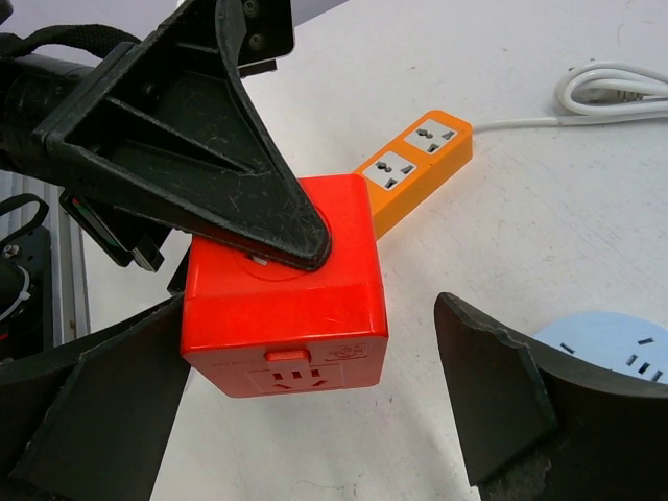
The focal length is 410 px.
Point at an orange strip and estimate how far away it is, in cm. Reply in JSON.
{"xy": [418, 157], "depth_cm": 33.8}
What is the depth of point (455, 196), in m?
0.345
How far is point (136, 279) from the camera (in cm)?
38.2
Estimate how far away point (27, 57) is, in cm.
17.5
